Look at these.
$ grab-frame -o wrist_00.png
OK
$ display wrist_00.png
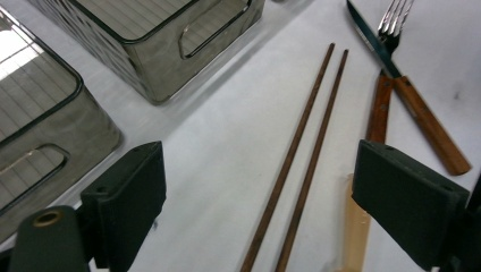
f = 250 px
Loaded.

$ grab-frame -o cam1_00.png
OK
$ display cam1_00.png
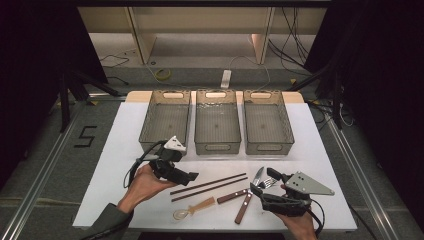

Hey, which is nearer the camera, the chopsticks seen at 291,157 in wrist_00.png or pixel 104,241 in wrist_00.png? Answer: Pixel 104,241 in wrist_00.png sits closer.
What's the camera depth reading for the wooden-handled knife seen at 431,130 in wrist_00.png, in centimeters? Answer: The depth is 21.4 centimetres.
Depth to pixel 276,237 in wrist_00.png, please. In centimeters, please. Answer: Estimated at 17.9 centimetres.
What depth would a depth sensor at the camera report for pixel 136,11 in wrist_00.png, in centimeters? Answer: I'd say 24.2 centimetres.
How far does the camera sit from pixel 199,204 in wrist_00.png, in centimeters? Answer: The camera is 18.2 centimetres from pixel 199,204 in wrist_00.png.
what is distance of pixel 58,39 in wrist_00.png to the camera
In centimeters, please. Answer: Approximately 22.3 centimetres.
